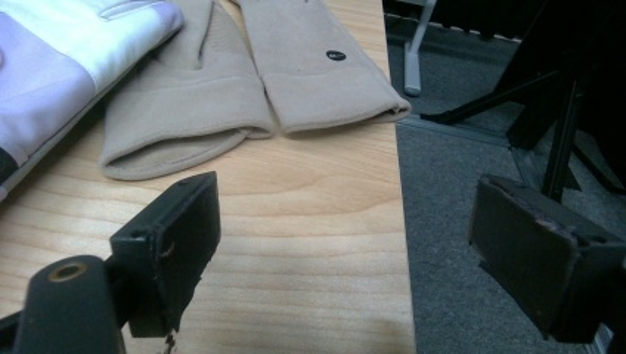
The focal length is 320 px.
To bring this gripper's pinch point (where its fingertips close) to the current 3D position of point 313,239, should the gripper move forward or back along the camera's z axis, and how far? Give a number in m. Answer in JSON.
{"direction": "forward", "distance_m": 0.025}

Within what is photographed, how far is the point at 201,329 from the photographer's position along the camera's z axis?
0.354 ft

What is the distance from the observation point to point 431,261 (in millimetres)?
831

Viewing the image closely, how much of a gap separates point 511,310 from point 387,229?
82.7cm

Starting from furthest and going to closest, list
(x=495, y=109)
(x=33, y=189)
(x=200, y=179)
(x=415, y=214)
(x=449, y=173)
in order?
1. (x=495, y=109)
2. (x=449, y=173)
3. (x=415, y=214)
4. (x=33, y=189)
5. (x=200, y=179)

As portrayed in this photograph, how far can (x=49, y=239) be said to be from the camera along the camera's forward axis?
0.12 meters

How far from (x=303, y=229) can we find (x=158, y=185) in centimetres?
7.0

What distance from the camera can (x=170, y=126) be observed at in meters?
0.16

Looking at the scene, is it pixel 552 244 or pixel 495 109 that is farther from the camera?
pixel 495 109

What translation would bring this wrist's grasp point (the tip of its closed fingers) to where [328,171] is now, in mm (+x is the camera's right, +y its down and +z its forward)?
(-1, -9, 54)

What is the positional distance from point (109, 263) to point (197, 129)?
0.353ft

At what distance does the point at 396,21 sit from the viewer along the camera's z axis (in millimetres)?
1772

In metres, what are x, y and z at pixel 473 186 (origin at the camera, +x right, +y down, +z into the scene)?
(0.521, 0.032, 1.037)

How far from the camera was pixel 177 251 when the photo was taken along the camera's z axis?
70mm

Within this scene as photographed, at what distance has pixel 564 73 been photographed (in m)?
0.91

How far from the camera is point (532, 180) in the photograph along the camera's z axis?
108.5 centimetres

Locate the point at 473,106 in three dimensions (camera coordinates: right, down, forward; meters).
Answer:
(0.574, -0.249, 1.142)

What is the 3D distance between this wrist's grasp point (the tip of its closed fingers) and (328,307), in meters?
0.04

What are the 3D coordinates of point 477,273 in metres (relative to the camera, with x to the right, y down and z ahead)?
(0.428, 0.252, 0.828)

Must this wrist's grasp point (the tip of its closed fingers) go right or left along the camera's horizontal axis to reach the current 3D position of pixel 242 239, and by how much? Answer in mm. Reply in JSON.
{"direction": "left", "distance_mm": 38}

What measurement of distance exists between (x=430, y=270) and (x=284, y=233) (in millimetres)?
775

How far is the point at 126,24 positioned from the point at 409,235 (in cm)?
83.0

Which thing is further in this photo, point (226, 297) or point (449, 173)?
point (449, 173)

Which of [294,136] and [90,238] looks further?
[294,136]

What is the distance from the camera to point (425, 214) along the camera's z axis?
934mm

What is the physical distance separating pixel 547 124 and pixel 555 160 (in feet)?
0.77

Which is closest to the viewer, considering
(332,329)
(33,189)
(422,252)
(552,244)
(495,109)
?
(552,244)
